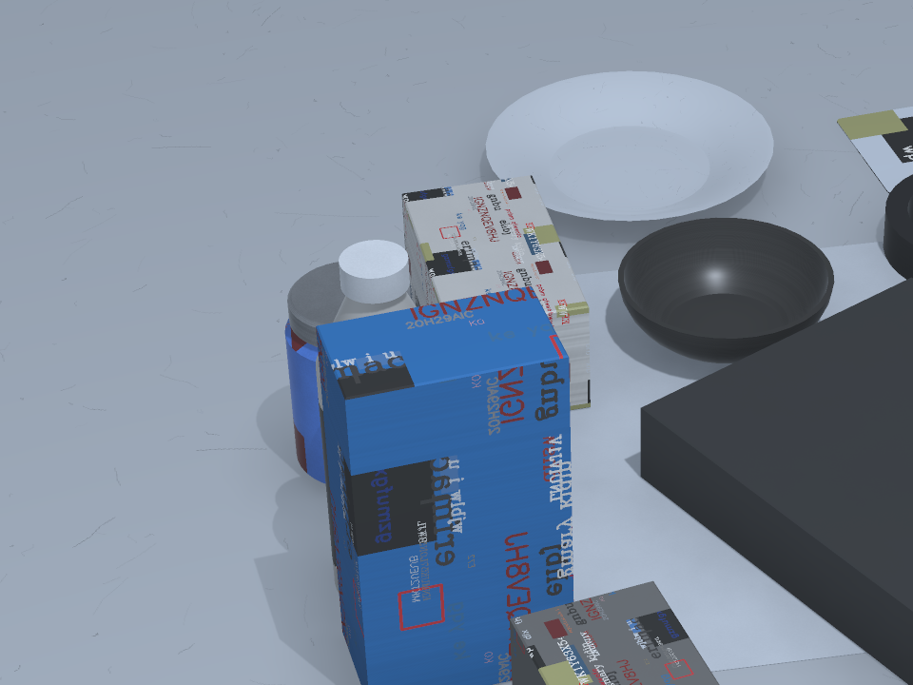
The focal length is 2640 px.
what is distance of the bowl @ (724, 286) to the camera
about 1.41 m

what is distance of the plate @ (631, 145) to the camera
about 1.54 m

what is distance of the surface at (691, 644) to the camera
about 1.08 m

